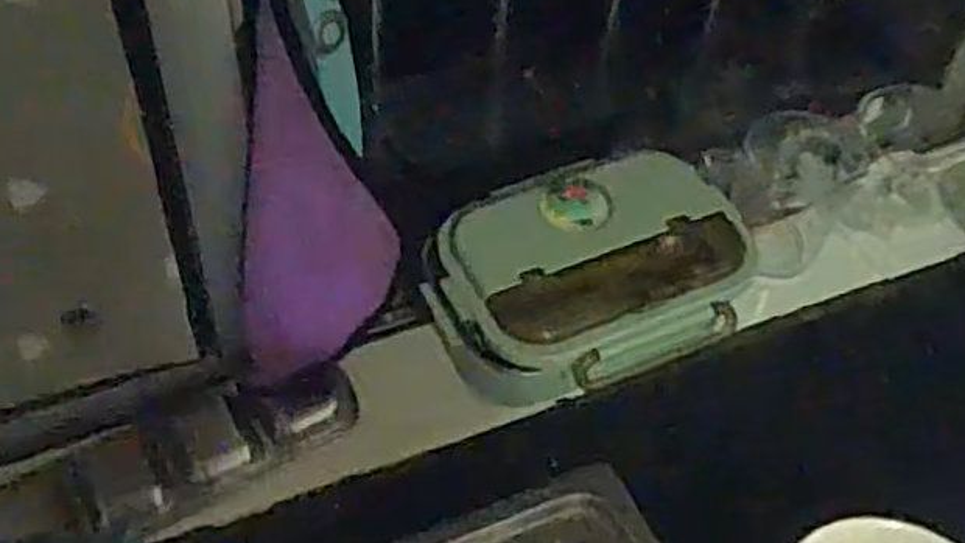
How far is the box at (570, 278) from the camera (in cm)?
71.4
